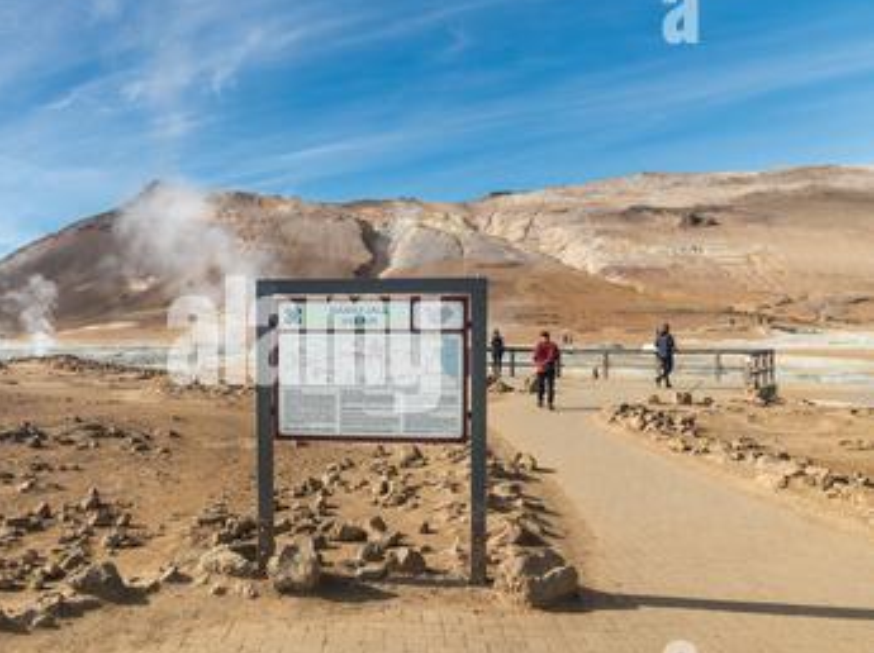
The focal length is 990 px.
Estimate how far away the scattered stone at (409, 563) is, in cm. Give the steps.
Edges: (387, 562), (426, 562)
Physical size ≈ 34.1 cm
Apparent size = 426 - 387 = 39 px
Depth = focal length * physical size / apparent size = 990 * 34.1 / 39 = 865.6 cm
